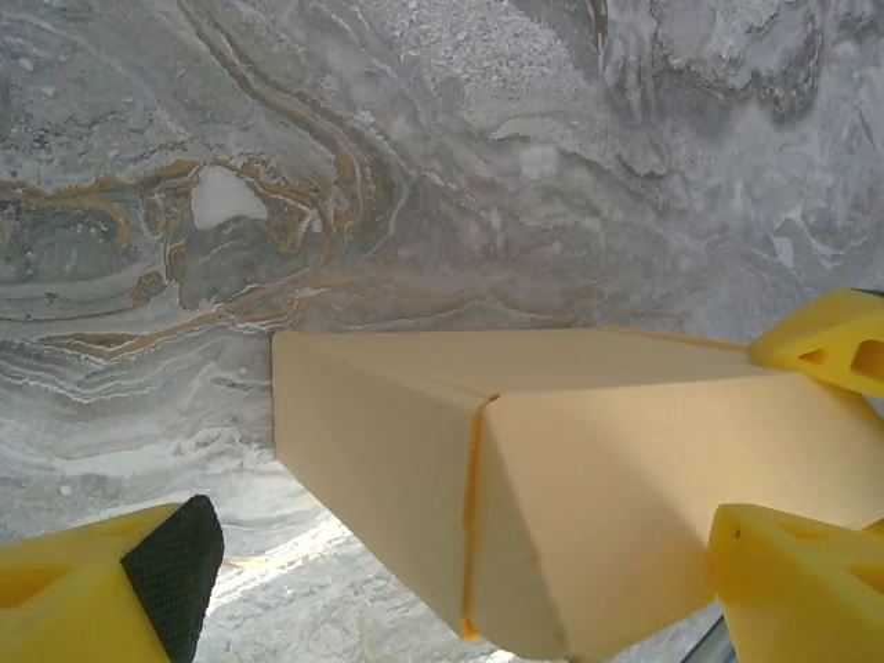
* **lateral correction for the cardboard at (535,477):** right
